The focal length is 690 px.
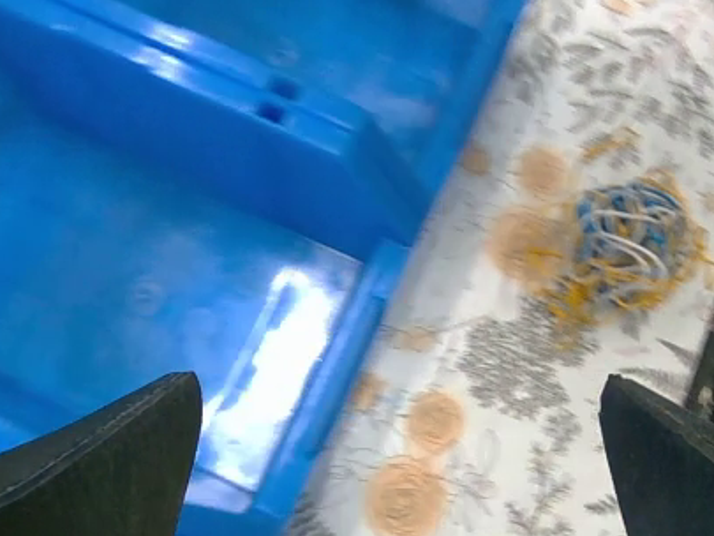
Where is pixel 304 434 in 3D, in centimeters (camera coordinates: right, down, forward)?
(-2.2, 6.9, 28.4)

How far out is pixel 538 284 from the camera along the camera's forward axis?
14.16 inches

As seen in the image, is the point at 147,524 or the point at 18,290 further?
the point at 18,290

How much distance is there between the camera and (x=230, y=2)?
0.398 metres

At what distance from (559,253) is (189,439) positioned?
268 millimetres

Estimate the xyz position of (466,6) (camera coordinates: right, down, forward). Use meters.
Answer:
(0.061, -0.144, 0.385)

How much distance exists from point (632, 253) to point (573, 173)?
76 millimetres

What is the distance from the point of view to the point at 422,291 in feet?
1.174

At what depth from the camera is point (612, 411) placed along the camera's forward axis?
0.447 ft

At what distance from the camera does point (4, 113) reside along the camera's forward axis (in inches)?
14.23

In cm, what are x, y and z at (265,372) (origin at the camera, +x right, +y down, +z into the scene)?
(-4.5, 5.2, 34.4)

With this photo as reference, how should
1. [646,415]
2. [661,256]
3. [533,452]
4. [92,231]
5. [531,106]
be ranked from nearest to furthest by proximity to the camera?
1. [646,415]
2. [661,256]
3. [533,452]
4. [92,231]
5. [531,106]

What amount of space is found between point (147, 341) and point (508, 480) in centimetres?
19.1

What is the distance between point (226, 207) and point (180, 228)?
2.5cm

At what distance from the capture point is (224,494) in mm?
323

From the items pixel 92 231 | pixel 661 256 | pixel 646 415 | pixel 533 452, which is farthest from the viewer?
pixel 92 231

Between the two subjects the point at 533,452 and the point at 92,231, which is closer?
the point at 533,452

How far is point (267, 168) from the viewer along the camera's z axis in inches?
11.74

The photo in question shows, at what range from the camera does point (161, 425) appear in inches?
4.94

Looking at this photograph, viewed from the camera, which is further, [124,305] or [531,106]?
[531,106]

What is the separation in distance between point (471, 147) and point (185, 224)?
0.516ft

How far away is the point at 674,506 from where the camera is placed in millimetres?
103

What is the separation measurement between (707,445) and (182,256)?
0.299 metres
